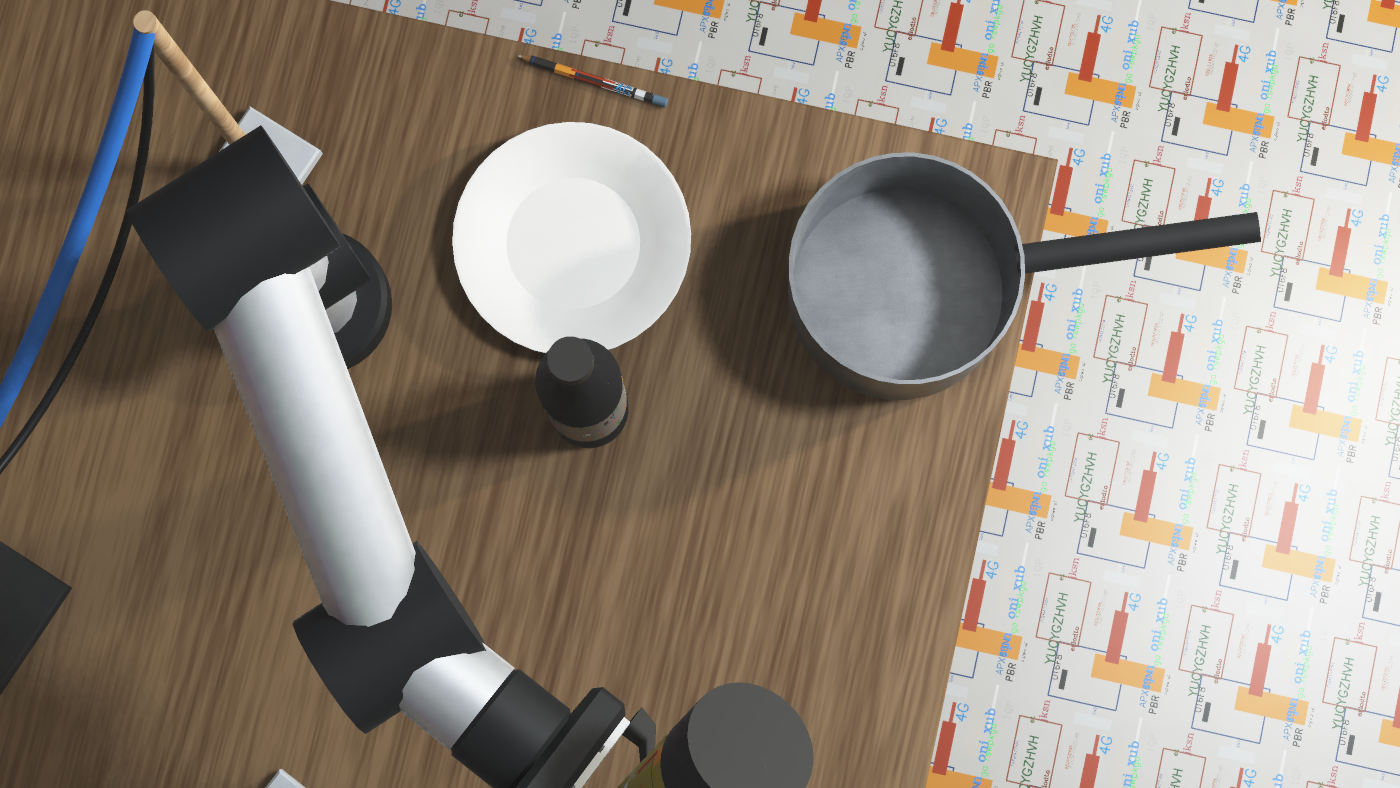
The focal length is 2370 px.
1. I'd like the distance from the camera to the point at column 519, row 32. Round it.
Approx. 9 feet
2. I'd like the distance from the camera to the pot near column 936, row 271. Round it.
Approx. 6 feet
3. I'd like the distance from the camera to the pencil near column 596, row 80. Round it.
Approx. 6 feet
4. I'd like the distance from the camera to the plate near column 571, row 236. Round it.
Approx. 6 feet
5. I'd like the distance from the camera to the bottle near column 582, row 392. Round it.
Approx. 5 feet
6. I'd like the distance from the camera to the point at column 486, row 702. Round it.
Approx. 5 feet
